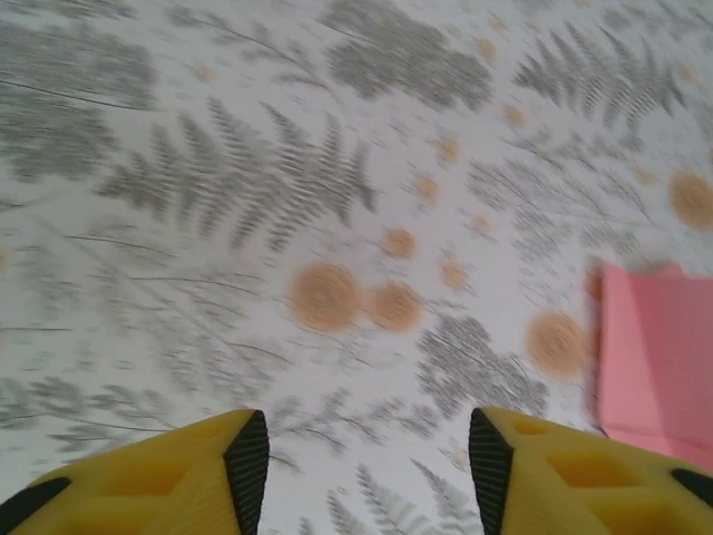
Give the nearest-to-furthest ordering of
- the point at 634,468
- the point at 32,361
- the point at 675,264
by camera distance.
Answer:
the point at 634,468 < the point at 32,361 < the point at 675,264

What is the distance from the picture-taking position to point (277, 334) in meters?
0.237

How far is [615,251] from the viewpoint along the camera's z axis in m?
0.299

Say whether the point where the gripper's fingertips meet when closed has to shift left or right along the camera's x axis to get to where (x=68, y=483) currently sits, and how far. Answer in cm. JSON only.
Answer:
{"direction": "left", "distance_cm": 4.4}

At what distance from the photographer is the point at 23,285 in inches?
8.56

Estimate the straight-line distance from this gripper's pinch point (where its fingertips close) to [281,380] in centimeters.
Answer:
14.6

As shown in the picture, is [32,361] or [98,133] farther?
[98,133]

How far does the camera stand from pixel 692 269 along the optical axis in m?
0.308

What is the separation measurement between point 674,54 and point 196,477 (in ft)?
1.550

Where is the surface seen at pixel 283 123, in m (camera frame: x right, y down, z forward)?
(-0.048, -0.091, 0.273)

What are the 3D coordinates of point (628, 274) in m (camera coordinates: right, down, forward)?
(0.182, 0.004, 0.291)

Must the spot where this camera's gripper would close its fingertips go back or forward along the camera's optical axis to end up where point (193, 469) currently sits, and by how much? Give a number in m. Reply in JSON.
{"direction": "back", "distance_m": 0.028}

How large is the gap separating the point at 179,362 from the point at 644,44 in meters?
0.432

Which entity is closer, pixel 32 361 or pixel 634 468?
pixel 634 468

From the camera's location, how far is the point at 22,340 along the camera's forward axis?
0.692ft

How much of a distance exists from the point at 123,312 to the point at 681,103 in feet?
1.434

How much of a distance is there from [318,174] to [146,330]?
131mm

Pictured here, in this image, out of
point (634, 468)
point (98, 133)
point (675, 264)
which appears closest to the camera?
point (634, 468)

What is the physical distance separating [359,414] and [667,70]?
377 mm

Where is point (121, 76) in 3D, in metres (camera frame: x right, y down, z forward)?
(-0.144, -0.116, 0.259)

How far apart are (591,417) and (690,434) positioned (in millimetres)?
64

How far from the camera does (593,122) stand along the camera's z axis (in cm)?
32.7

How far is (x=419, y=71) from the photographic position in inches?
12.03

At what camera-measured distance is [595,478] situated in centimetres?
7.0

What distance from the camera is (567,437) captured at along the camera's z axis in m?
0.073

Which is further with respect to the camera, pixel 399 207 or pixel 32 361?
pixel 399 207

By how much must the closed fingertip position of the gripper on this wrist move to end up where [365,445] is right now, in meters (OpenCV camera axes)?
(0.001, 0.060, 0.137)
